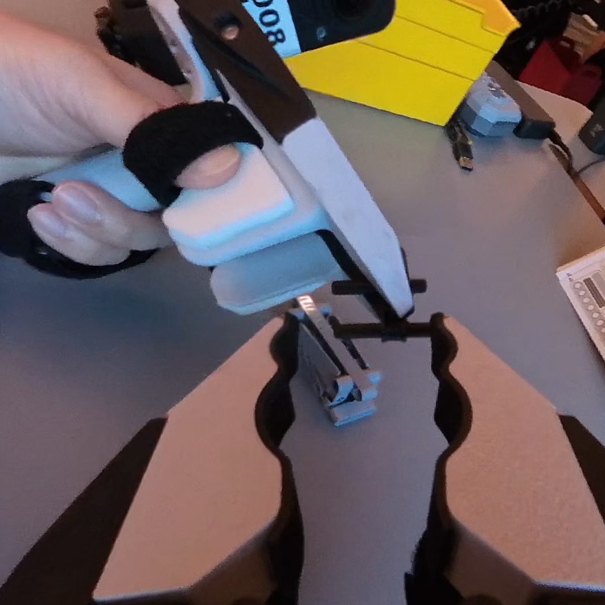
Give the depth of the grey table seen at [62, 374] relative to the camera. Give it in centimeters. Just the number.
20.1
What's farther from the viewpoint: the grey beam assembly seen at [340, 379] or the spot at pixel [326, 152]?
grey beam assembly seen at [340, 379]
Estimate the camera's range to the spot at pixel [351, 416]. Give it in centimeters. Just the number.
21.4
Would you say the spot at pixel [33, 54] or the spot at pixel [41, 19] is farther from the camera?
spot at pixel [41, 19]
